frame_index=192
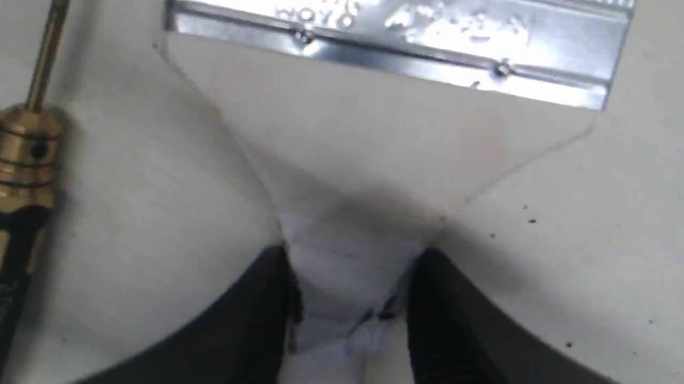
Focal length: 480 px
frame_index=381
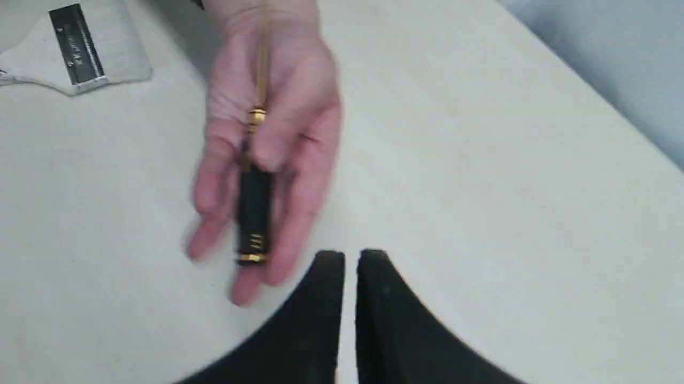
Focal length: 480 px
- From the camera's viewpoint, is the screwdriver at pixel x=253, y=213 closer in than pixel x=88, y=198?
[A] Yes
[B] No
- [A]
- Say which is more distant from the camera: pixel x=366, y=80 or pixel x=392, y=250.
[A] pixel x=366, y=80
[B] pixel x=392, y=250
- [A]
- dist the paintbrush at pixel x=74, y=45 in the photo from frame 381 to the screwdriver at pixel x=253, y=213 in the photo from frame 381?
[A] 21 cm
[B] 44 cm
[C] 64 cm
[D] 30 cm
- [D]
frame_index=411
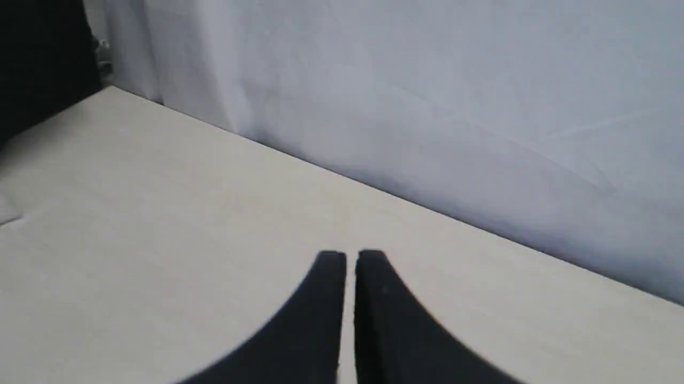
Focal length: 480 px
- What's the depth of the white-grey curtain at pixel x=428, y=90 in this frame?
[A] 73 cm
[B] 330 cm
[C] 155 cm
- [A]
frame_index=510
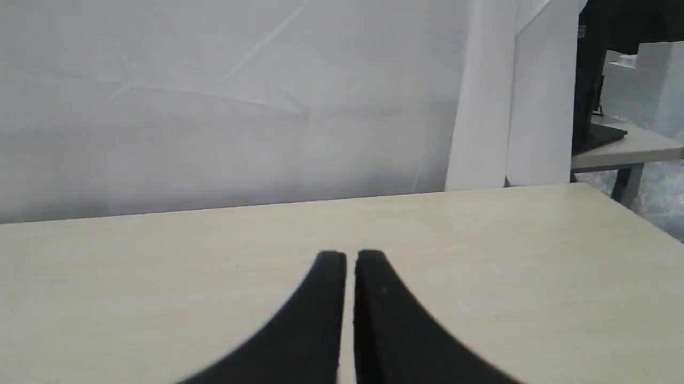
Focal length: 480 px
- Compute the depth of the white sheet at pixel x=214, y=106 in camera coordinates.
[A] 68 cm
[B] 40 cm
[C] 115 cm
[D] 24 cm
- [A]
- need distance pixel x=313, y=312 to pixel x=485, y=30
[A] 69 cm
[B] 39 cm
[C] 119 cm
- [A]
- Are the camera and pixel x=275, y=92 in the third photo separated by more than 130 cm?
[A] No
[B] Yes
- [A]
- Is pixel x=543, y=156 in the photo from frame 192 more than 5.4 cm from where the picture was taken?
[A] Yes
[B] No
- [A]
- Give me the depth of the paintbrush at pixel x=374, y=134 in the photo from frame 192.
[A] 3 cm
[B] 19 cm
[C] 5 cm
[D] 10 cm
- [D]
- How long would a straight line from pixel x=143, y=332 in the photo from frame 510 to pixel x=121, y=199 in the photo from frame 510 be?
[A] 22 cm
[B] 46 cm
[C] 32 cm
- [C]
